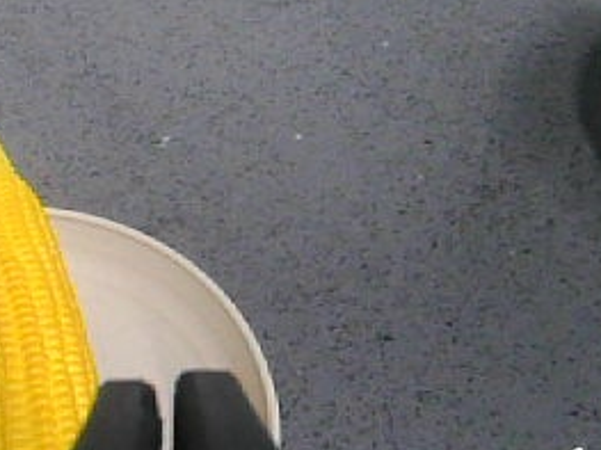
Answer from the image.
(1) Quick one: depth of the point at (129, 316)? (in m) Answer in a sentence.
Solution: The camera is separated from the point at (129, 316) by 0.403 meters.
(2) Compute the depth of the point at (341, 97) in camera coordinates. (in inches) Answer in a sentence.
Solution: Measured from the camera, the point at (341, 97) is 20.2 inches away.
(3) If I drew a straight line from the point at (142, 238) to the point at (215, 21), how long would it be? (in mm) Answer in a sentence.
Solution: A straight line from the point at (142, 238) to the point at (215, 21) would be 175 millimeters long.
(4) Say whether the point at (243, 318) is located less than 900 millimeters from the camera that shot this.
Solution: yep
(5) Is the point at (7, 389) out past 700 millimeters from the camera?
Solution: nope
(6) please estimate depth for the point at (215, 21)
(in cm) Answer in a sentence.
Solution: The point at (215, 21) has a depth from the camera of 55.0 centimeters.
